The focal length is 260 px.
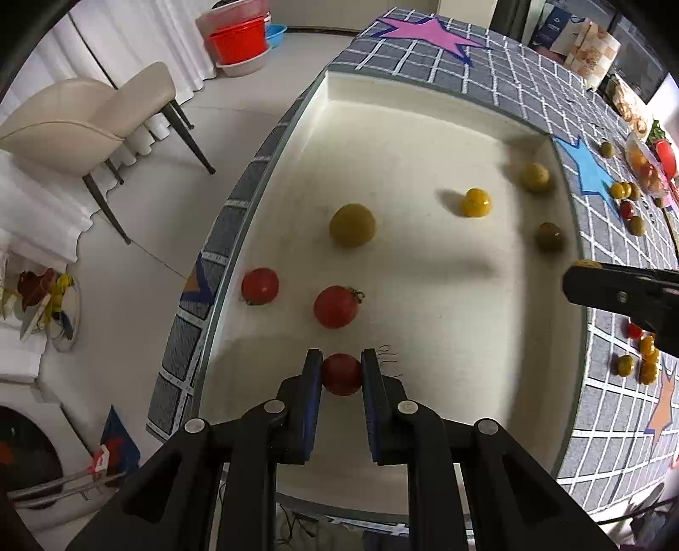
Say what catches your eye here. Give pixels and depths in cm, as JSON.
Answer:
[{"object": "big cream tray", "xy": [424, 110], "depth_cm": 18.3}, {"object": "small round red tomato", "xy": [340, 374], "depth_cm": 11.2}]

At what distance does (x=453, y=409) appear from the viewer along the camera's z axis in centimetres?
12.9

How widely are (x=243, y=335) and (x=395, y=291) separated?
0.09 metres

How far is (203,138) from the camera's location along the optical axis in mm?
907

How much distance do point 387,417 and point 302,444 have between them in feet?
0.09

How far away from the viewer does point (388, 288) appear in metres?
0.15

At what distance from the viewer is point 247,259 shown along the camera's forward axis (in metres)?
0.13

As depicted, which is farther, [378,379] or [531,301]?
[531,301]

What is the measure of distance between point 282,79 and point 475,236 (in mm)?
1405

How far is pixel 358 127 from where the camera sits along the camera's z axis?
0.596ft

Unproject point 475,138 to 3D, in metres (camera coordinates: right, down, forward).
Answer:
(0.118, -0.132, 0.181)

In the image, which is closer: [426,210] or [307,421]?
[307,421]

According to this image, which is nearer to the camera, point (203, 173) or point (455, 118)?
point (455, 118)

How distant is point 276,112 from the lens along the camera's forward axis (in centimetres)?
92.5

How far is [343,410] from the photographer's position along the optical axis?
13.1cm

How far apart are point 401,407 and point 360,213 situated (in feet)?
0.33

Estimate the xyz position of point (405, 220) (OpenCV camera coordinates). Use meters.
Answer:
(0.040, -0.043, 0.158)

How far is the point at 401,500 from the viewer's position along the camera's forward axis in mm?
112
